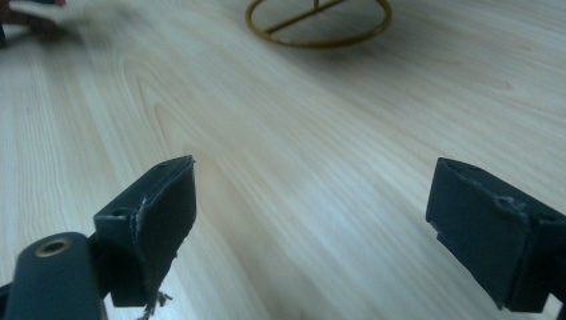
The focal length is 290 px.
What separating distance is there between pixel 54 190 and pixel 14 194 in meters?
0.02

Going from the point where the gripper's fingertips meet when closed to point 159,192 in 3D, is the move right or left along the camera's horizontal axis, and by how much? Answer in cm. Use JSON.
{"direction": "left", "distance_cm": 4.0}

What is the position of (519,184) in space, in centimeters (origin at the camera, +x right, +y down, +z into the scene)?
(13.8, 1.4, 16.6)

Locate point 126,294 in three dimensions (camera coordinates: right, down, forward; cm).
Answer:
(-3.7, 3.2, 6.9)

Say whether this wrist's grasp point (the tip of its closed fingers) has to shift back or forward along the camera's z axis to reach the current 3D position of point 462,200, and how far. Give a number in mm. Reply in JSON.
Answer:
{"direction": "back", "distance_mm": 32}

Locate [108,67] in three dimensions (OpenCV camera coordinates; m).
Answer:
(-0.169, -0.091, 0.281)

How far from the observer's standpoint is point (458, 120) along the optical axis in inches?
8.03

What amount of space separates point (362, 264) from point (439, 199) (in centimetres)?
6.8

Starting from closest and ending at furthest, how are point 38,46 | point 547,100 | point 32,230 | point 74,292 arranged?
point 74,292 → point 32,230 → point 547,100 → point 38,46

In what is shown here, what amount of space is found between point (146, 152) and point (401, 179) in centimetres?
16.9

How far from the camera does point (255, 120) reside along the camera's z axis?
21.8 cm

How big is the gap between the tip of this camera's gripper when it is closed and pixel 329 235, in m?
0.06

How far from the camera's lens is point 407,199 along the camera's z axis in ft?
0.54

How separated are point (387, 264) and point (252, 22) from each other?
11.37 inches

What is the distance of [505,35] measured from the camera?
274 mm

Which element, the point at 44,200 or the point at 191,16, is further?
the point at 191,16

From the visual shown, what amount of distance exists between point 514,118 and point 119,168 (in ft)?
0.90

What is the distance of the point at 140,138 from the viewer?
0.690 ft

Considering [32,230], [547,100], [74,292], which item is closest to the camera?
[74,292]

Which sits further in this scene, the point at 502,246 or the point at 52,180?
the point at 52,180

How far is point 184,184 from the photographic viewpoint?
0.286 feet

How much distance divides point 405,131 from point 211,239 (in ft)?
0.48

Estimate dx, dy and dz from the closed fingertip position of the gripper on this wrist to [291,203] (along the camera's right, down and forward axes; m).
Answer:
(-0.003, 0.017, 0.057)

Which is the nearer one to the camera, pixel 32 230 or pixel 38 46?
pixel 32 230

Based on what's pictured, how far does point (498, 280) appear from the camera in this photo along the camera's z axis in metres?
0.07

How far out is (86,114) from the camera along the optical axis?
9.12 inches

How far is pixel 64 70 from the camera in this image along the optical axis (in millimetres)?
277
